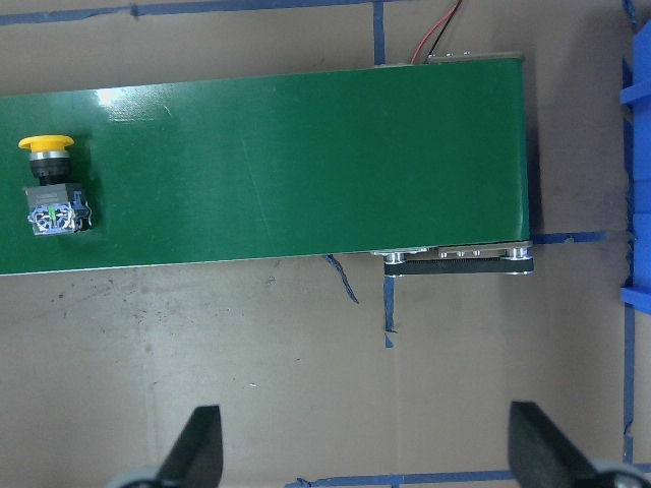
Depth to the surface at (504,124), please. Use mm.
About 389mm from the camera.
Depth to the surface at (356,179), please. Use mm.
About 394mm from the camera.
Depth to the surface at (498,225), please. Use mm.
About 394mm from the camera.
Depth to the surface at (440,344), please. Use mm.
About 476mm from the camera.
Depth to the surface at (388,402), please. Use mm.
About 481mm from the camera.
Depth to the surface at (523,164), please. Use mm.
About 393mm from the camera.
